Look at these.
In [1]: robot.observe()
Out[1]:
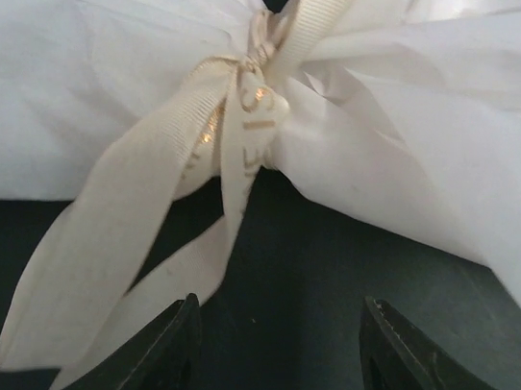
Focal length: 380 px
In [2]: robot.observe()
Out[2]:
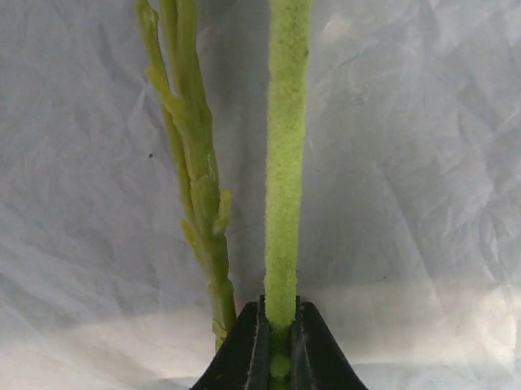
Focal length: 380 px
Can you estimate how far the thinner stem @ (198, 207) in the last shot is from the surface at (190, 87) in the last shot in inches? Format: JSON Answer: {"answer_in": 1.0}
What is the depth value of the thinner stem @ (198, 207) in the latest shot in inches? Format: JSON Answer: {"answer_in": 3.2}
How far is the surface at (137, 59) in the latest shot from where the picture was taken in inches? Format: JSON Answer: {"answer_in": 3.2}
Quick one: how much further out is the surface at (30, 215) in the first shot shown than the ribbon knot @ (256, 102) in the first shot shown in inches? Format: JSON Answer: {"answer_in": 2.9}
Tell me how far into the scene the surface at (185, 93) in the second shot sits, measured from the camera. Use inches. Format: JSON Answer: {"answer_in": 2.9}
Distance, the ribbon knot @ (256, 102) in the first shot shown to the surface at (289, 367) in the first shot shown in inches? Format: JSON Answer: {"answer_in": 4.0}
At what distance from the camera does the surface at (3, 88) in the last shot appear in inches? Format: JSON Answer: {"answer_in": 3.7}
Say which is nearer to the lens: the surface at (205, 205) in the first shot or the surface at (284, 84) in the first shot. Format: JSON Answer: {"answer": "surface at (284, 84) in the first shot"}
